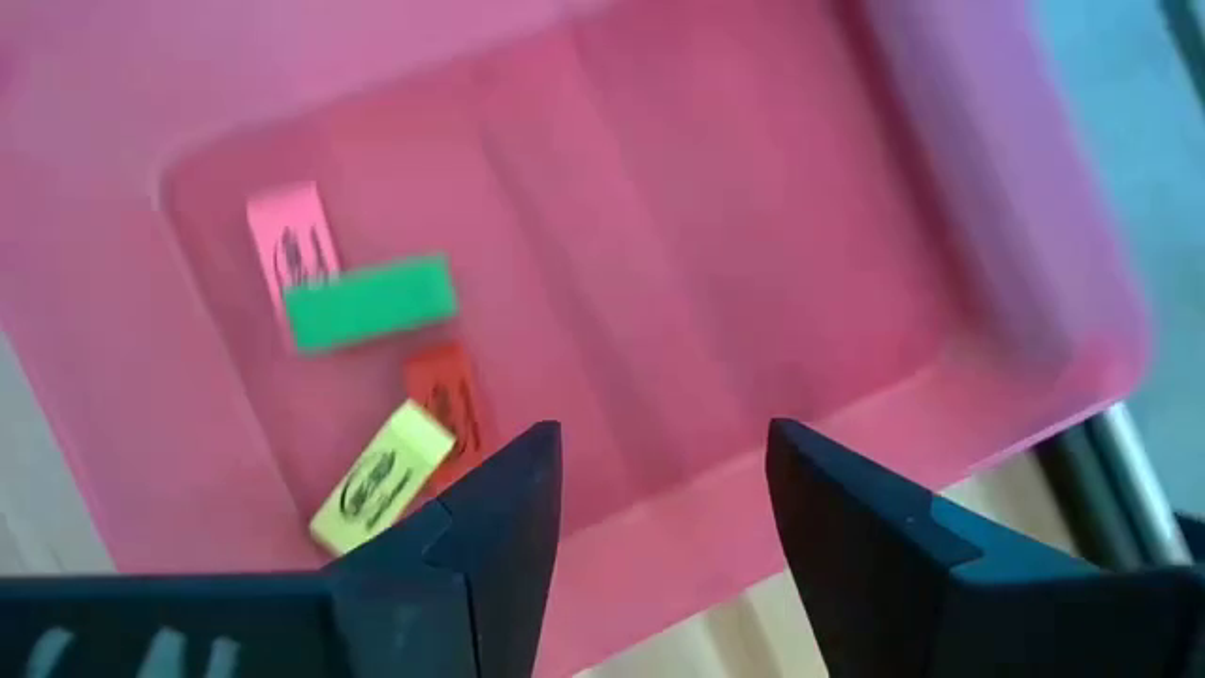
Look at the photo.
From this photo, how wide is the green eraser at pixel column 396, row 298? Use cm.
2.0
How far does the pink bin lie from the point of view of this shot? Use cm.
22.0
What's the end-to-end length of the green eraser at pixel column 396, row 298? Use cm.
4.8
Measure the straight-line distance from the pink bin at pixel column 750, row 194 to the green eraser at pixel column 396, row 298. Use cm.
12.7
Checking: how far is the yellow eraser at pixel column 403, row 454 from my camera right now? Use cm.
19.0
